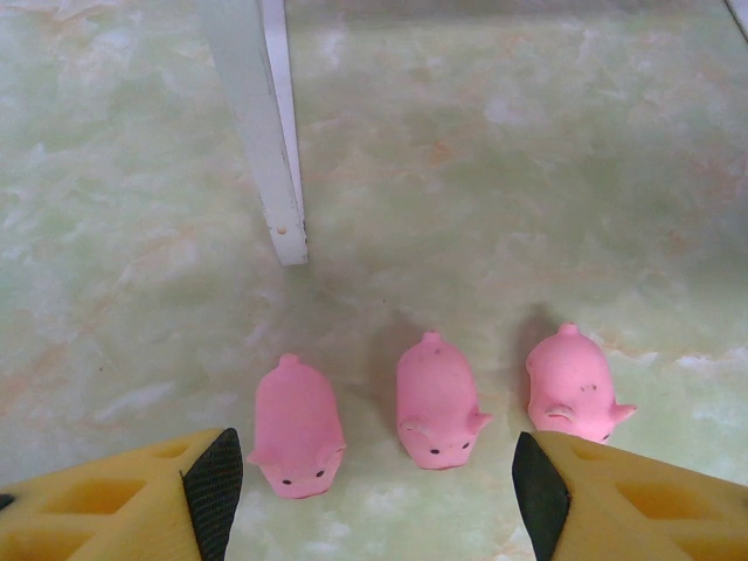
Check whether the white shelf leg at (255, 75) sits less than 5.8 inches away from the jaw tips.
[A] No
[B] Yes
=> B
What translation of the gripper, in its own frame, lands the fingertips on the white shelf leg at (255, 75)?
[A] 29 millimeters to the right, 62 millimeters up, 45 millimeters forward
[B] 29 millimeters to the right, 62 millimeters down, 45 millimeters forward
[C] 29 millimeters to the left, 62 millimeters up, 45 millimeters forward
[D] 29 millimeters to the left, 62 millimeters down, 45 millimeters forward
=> C
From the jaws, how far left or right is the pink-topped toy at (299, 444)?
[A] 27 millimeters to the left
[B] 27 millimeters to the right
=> A
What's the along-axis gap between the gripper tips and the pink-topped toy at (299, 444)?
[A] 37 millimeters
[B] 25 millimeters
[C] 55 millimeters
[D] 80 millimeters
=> A
